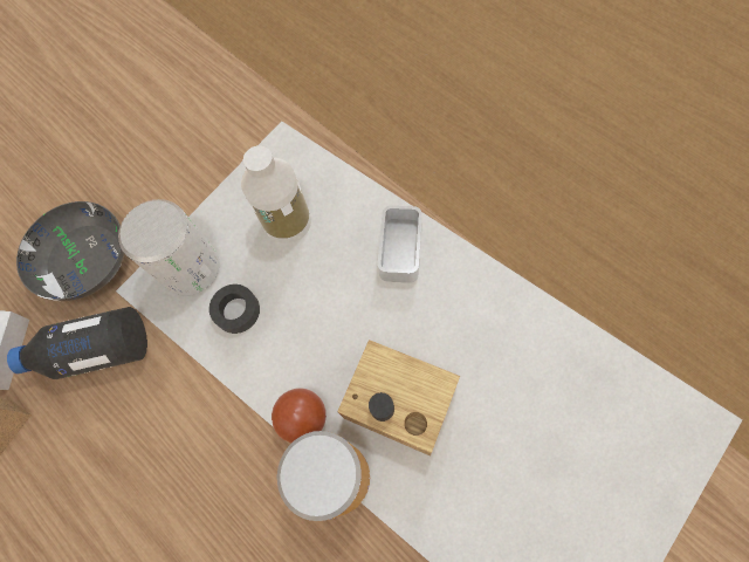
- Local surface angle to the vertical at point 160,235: 90 degrees
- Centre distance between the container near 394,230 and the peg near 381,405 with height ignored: 0.20 m
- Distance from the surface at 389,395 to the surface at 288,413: 0.10 m
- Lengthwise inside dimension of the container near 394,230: 0.08 m
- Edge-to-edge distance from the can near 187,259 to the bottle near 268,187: 0.06 m
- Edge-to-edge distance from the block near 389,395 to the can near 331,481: 0.02 m
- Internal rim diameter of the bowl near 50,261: 0.13 m
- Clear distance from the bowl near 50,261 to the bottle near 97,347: 0.03 m
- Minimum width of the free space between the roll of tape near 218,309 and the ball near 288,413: 0.10 m
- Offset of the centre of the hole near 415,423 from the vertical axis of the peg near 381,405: 0.04 m
